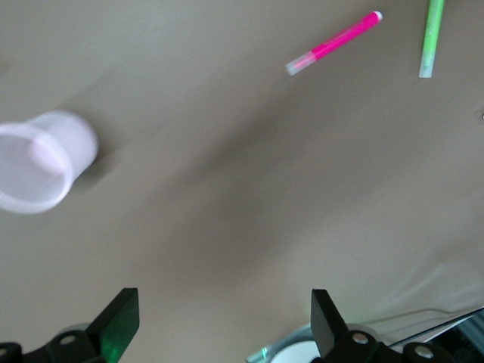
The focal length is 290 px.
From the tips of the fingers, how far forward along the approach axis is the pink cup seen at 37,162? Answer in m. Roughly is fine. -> 0.21 meters
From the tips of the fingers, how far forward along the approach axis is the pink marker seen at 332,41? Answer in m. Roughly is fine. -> 0.23 meters
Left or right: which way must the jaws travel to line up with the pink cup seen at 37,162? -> Left
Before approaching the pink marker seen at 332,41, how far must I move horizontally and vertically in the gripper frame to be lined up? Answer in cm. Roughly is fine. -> 12 centimeters to the right / 23 centimeters up
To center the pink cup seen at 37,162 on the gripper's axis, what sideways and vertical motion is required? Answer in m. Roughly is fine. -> 0.25 meters to the left / 0.07 meters up
